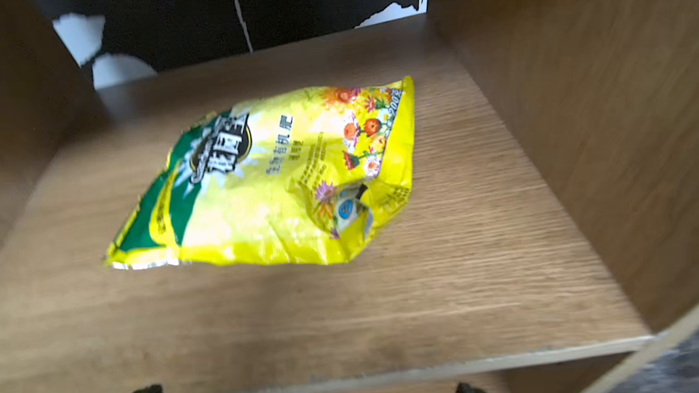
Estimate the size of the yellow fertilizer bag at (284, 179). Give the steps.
True span ≈ 14.1 cm
Opposite edges: (143, 194), (411, 166)
Apparent span = sqrt((411 - 143)^2 + (194 - 166)^2) = 269 px
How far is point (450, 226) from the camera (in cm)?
15.9
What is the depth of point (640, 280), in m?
0.118
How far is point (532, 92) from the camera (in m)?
0.163
